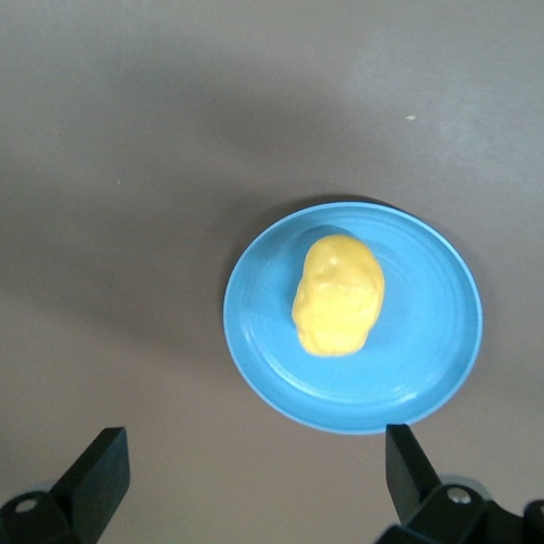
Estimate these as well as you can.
Operator: Find the true width of the plate. Use cm. Digits only.
Robot: 19.9
Operator: Find the distance between the plate and the camera. Use cm. Digits only.
Robot: 35.7
